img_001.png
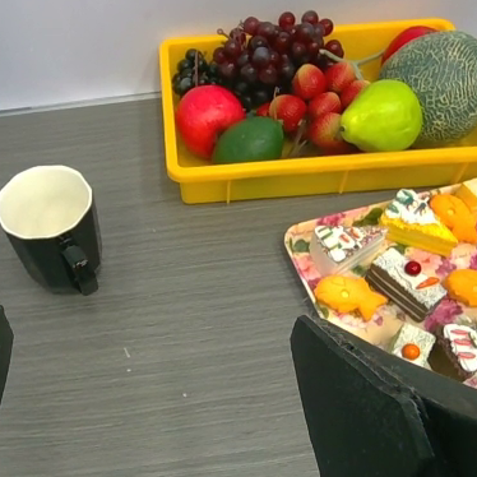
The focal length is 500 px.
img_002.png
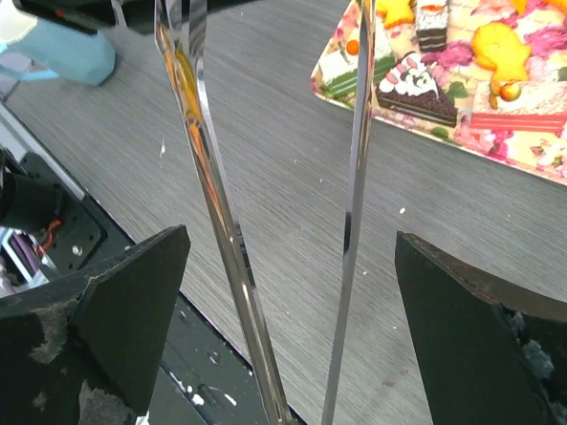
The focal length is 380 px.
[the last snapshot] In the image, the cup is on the left.
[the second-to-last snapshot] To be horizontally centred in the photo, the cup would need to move right.
